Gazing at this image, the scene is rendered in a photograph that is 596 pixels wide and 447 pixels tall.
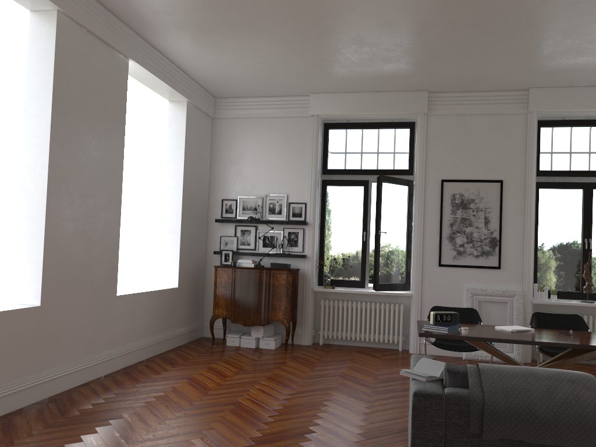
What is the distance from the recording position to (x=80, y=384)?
17.6 ft

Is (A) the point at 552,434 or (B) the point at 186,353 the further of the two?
(B) the point at 186,353

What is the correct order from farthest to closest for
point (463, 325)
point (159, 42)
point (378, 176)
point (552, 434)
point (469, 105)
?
1. point (378, 176)
2. point (469, 105)
3. point (159, 42)
4. point (463, 325)
5. point (552, 434)

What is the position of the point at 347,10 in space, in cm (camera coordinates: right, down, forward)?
(52, -233, 536)

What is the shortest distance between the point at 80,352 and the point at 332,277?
4.21m

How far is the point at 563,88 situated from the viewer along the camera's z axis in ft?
24.3

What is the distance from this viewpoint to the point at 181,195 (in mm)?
7646

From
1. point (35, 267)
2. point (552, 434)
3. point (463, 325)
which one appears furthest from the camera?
point (463, 325)

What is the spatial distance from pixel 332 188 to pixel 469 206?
2.18 meters

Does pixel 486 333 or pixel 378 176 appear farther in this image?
pixel 378 176

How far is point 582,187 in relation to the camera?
769cm

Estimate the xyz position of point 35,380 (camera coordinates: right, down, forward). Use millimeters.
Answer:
(-2389, 1329, 4692)

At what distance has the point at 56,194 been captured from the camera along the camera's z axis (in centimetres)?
491

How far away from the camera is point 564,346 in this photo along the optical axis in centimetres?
460

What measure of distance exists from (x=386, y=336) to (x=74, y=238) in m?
4.86

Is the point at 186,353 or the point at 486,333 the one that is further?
the point at 186,353

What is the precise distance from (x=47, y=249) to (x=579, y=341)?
16.4 ft

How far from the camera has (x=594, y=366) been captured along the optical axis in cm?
737

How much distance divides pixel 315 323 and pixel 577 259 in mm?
4117

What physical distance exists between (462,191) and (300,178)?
252cm

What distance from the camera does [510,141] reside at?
7675 mm

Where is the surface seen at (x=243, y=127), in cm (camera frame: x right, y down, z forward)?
(-90, -178, 856)

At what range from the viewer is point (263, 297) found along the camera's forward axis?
7.65 m
